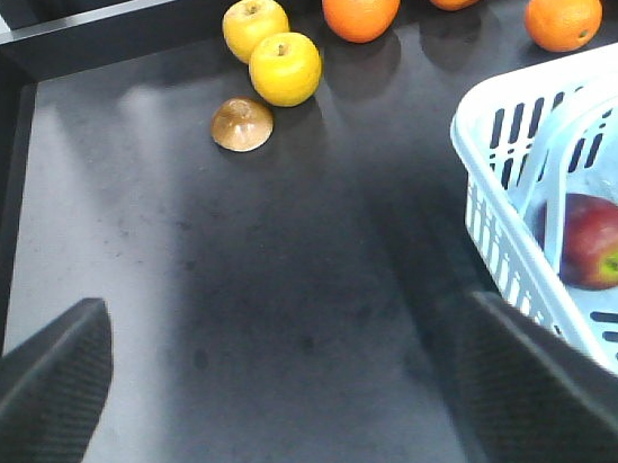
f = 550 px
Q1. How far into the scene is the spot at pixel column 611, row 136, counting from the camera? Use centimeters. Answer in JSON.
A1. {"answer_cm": 49.0}

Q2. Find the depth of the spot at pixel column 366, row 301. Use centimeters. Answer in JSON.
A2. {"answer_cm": 49.9}

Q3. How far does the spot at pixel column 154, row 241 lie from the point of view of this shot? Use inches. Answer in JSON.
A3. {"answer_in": 22.0}

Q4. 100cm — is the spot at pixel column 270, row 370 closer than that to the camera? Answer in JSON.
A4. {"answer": true}

